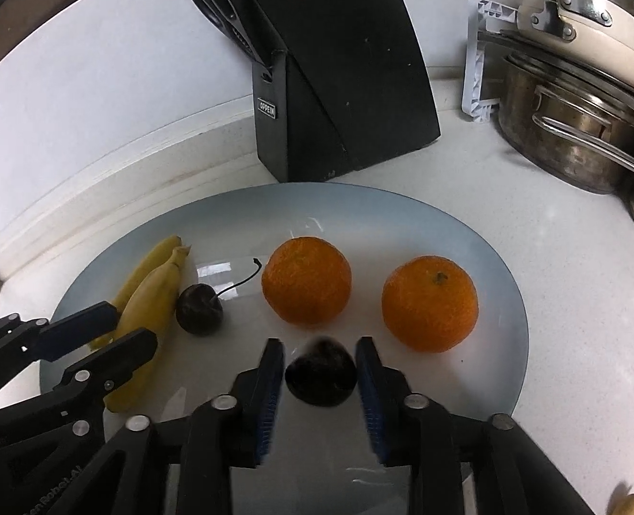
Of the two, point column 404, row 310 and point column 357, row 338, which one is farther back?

Measured from the camera, the farther of point column 404, row 310 and point column 357, row 338 is point column 357, row 338.

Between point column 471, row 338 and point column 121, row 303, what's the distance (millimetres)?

In the real scene, point column 471, row 338 and point column 121, row 303 are separated by 200 mm, point to point.

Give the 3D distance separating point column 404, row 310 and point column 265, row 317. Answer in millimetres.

The direct distance between point column 404, row 310 and point column 265, row 317 works out to 79 mm.

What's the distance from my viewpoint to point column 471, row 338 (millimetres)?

Point column 471, row 338 has a depth from the camera of 133 mm.

